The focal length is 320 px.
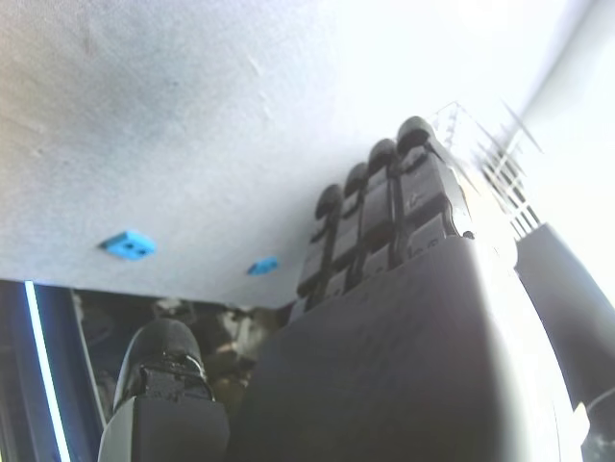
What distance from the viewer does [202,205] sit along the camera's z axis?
12.26 inches

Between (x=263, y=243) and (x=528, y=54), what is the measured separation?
40.6 cm

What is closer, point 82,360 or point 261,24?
point 261,24

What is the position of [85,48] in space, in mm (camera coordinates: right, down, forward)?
(-117, -95, 149)

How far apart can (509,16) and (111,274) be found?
473 millimetres

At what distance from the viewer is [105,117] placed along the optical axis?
0.608 ft

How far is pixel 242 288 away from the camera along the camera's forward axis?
2.029 feet

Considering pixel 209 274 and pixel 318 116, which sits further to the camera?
pixel 209 274

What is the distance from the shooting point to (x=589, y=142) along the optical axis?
17.18 inches

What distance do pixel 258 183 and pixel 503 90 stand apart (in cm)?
33.5

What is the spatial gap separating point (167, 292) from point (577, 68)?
621mm

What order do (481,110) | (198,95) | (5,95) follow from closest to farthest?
1. (5,95)
2. (198,95)
3. (481,110)

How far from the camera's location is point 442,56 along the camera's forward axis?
11.25 inches

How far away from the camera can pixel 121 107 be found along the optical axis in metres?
0.185

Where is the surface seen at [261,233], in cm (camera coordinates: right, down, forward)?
(-9.3, -1.7, 43.6)

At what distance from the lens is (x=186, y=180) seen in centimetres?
27.0

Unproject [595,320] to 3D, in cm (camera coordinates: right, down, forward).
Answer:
(48.7, 13.6, 57.1)

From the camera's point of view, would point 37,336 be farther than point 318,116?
Yes

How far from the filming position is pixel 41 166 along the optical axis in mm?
192

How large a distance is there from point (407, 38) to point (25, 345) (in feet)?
2.040

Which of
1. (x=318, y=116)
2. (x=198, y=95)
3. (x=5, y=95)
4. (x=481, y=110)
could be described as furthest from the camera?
(x=481, y=110)

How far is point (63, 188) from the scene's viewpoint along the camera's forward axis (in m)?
0.214

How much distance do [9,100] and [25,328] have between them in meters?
0.469
